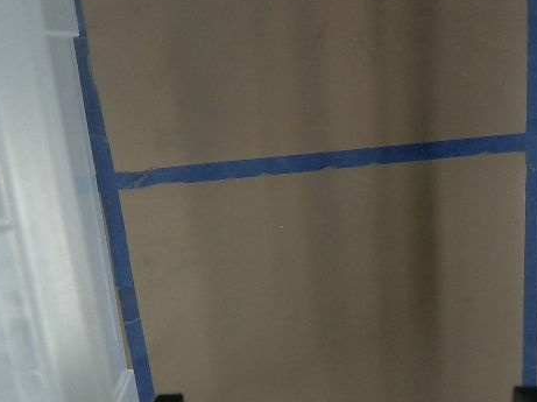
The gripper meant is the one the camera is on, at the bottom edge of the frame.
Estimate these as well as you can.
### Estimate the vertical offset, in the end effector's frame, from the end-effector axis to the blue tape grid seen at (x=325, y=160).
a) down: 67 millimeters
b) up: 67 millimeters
b

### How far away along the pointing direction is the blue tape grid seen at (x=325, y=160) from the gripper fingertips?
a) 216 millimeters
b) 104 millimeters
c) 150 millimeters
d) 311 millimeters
c

